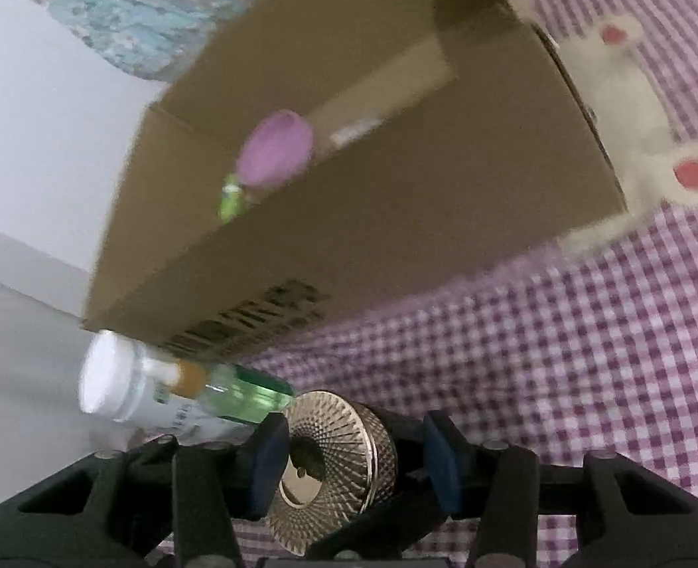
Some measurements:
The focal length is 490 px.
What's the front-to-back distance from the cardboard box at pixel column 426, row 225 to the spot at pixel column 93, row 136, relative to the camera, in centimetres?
71.9

